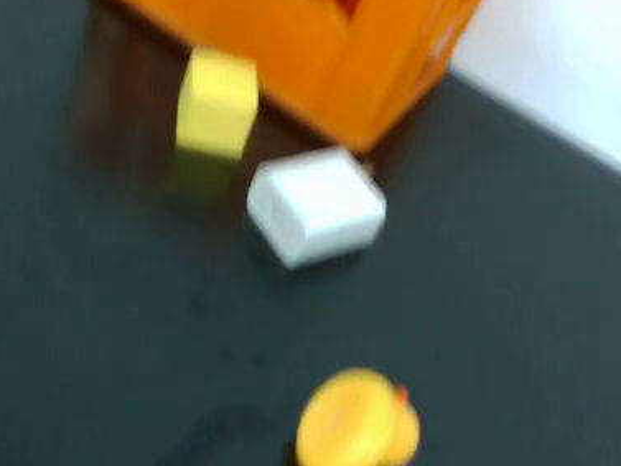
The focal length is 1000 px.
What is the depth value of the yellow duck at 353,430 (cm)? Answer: I'd say 38.8 cm.
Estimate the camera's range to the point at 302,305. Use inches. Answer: Approximately 18.3 in.
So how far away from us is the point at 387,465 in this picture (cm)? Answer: It's about 40.8 cm away.
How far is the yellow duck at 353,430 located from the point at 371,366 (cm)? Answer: Best guess: 7.0 cm.
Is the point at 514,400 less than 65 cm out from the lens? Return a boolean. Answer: true
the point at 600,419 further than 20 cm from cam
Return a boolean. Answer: true
